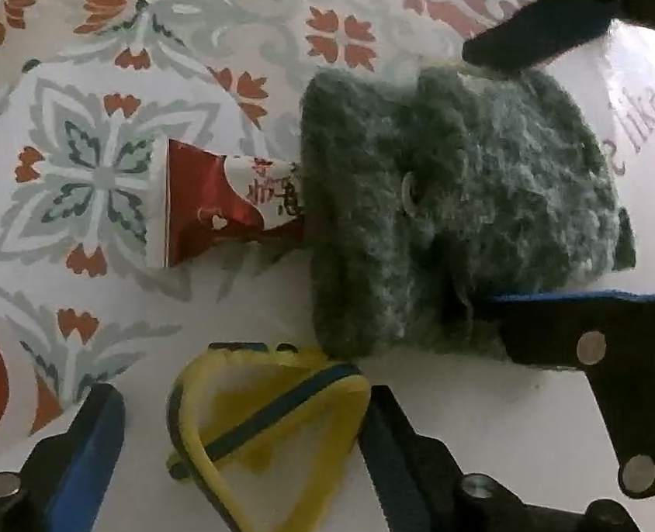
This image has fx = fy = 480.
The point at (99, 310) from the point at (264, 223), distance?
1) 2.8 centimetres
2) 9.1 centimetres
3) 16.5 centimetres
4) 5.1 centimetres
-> 4)
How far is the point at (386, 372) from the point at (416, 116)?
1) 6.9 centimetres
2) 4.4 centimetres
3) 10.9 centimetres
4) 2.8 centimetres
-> 1)
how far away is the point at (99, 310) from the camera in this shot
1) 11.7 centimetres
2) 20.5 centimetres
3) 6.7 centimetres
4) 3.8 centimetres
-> 1)
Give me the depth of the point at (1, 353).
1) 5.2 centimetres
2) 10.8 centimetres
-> 2)
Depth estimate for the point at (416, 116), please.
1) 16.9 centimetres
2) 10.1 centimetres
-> 2)
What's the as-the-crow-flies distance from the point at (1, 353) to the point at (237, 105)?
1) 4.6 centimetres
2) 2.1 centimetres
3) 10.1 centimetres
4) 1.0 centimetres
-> 3)
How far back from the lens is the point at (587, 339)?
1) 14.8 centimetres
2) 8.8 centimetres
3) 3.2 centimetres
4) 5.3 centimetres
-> 2)
